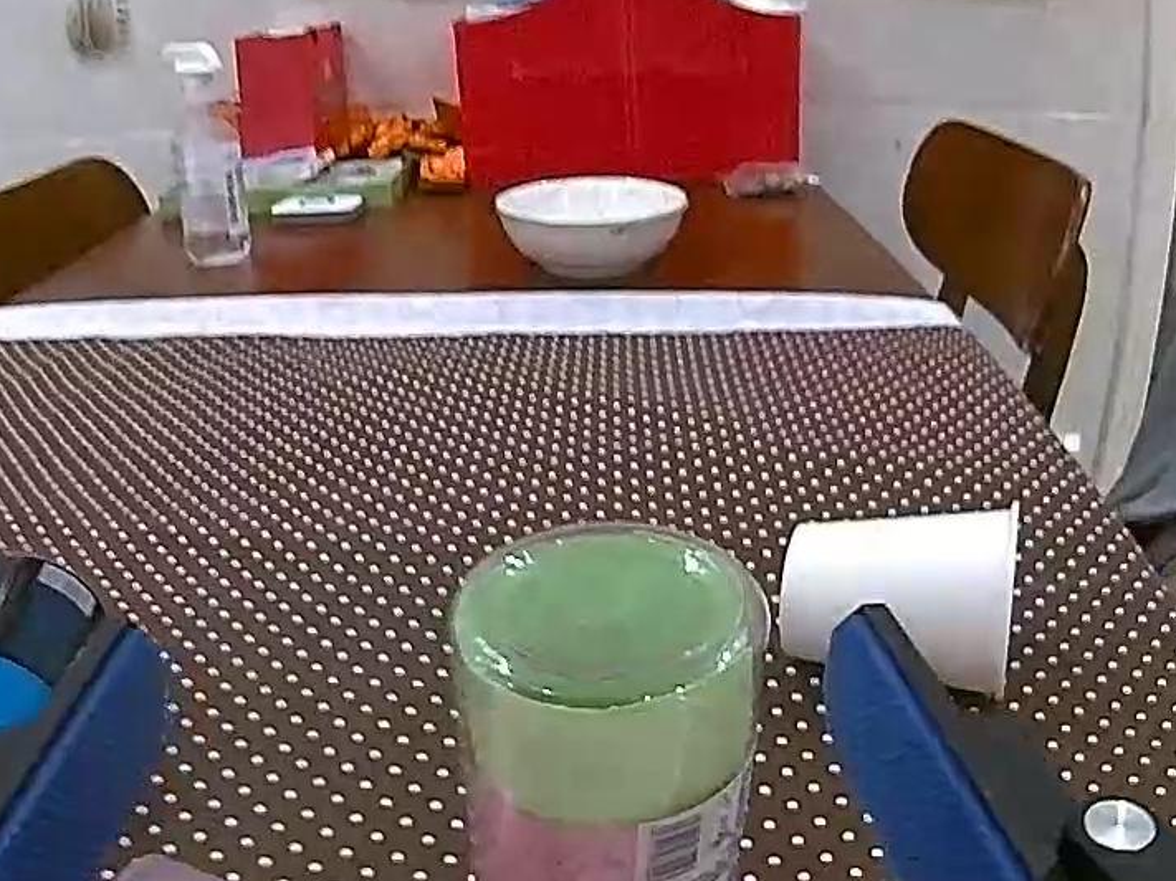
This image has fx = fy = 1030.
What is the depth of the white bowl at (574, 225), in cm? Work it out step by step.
Real size ≈ 14.6 cm
Edges: (505, 229), (677, 229)
Size in pixels = 677 - 505 = 172 px
Depth = focal length × real size / size in pixels = 1030 × 14.6 / 172 = 87.4 cm
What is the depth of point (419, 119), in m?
1.356
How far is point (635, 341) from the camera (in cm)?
71.1
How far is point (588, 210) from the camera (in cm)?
95.7
